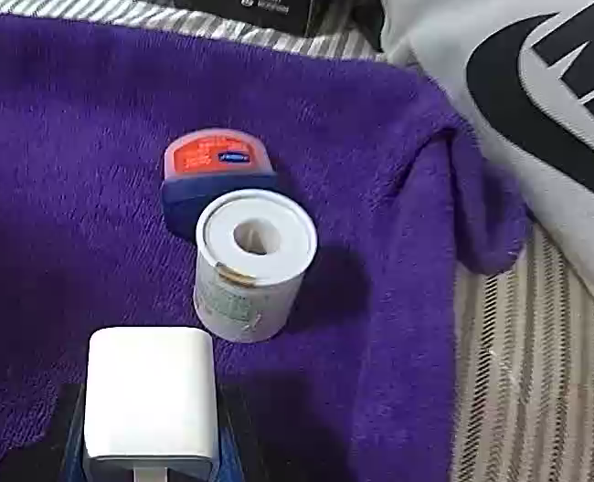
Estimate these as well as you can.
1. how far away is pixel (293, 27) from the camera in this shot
0.266 meters
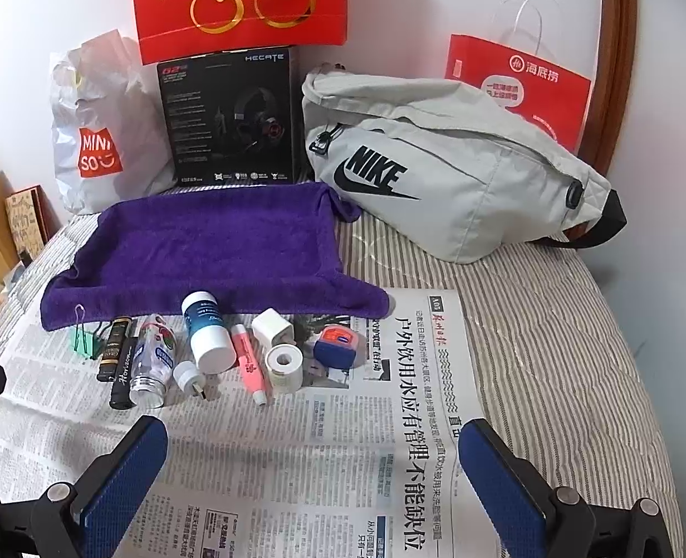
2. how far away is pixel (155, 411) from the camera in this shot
0.244 meters
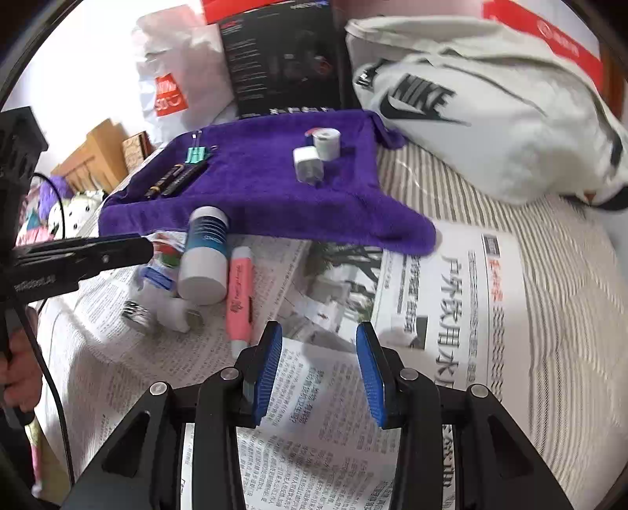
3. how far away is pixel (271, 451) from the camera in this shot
0.092 meters
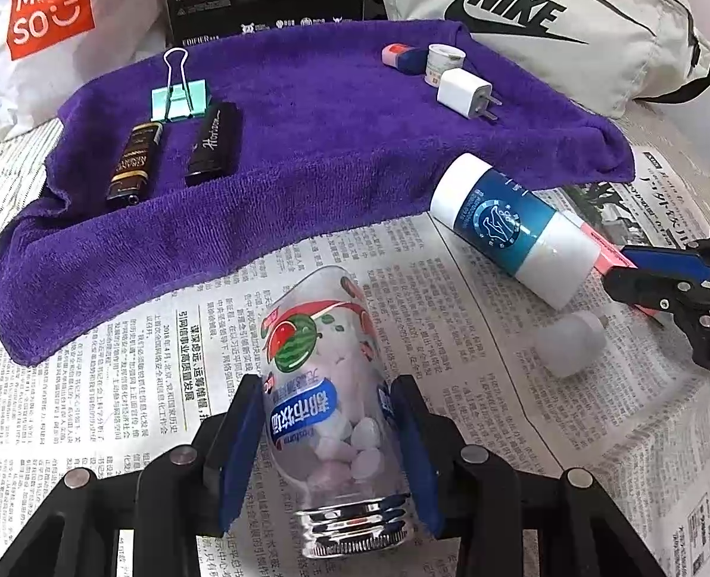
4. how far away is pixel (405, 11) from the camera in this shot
0.318 meters
